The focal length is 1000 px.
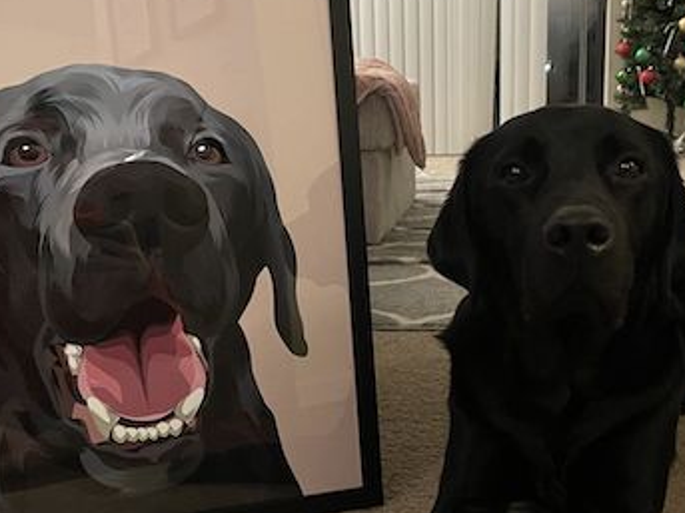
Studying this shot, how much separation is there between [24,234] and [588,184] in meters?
0.66

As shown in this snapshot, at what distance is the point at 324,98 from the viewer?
129 cm

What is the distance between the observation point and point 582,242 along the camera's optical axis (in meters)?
1.08

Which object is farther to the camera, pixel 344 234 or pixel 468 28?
pixel 468 28

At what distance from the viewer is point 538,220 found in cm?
114

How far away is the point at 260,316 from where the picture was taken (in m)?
1.28

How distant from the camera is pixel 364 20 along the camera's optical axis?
586 centimetres

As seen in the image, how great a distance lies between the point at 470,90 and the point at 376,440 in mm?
4760

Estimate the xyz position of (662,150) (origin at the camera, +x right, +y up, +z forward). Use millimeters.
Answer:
(404, 133, 1265)

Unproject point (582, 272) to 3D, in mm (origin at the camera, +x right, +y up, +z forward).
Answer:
(265, -18, 1097)

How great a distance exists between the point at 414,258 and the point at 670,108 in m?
2.97

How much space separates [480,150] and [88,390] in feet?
1.90

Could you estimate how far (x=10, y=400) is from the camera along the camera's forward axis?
1.20 m

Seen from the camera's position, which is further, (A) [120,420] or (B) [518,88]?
(B) [518,88]

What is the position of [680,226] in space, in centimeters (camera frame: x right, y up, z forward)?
(43, 4, 127)

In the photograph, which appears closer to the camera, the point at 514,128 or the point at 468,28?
the point at 514,128

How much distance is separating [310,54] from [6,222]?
0.43 meters

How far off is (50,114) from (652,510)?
0.84 meters

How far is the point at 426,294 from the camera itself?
2.64m

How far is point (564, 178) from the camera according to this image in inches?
45.6

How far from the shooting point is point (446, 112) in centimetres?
595
